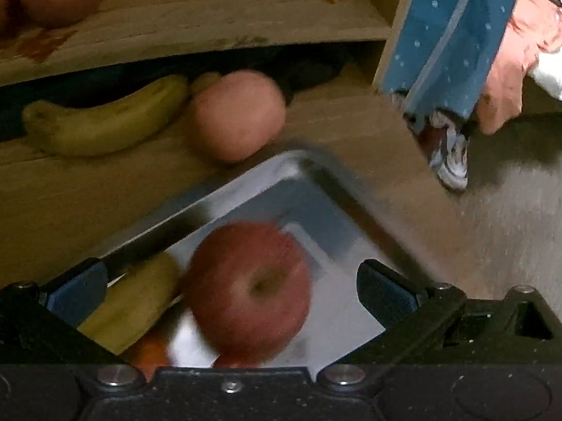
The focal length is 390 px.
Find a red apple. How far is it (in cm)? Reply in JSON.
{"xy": [248, 287], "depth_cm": 17.5}
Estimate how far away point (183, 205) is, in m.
0.24
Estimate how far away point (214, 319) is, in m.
0.17
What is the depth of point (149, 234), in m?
0.23
